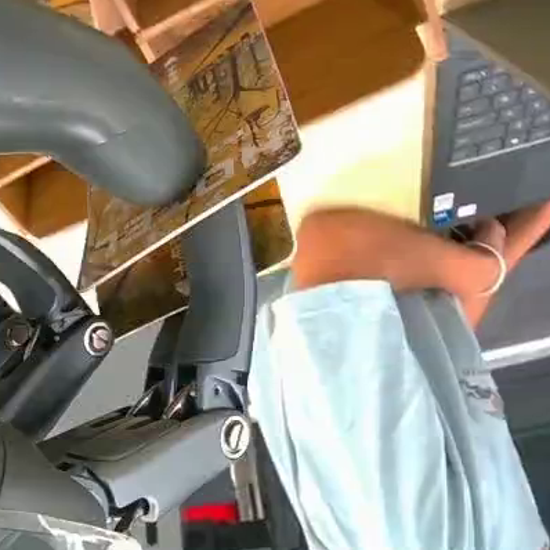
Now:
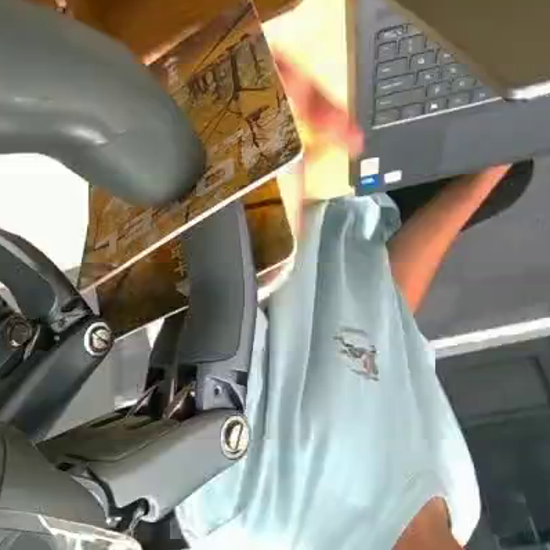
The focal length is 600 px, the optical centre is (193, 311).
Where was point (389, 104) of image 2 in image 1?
[467, 141]
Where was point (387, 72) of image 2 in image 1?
[468, 111]
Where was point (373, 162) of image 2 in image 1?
[448, 197]
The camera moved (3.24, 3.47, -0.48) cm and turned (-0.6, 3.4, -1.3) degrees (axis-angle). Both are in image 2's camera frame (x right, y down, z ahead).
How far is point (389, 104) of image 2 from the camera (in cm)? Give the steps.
In image 1: (467, 141)
Lens distortion: small
Corrected for the turn = (467, 141) rotated by (0.6, -3.4, 1.3) degrees = (430, 144)
Parallax in x = 430 − 389 = 41 px
Pixels from centre = 430 − 193 = 237 px
Depth = (focal length × move right − pixels from centre × move ahead) / parallax = (600 × 3.24 − 237 × (-0.48)) / 41 = (1944 − (-113.76)) / 41 = 2057.76 / 41 = 50.2 cm
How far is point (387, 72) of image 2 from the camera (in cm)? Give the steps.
In image 1: (468, 111)
Lens distortion: small
Corrected for the turn = (468, 111) rotated by (0.6, -3.4, 1.3) degrees = (431, 115)
Parallax in x = 431 − 387 = 44 px
Pixels from centre = 431 − 193 = 238 px
Depth = (focal length × move right − pixels from centre × move ahead) / parallax = (600 × 3.24 − 238 × (-0.48)) / 44 = (1944 − (-114.24)) / 44 = 2058.24 / 44 = 46.8 cm
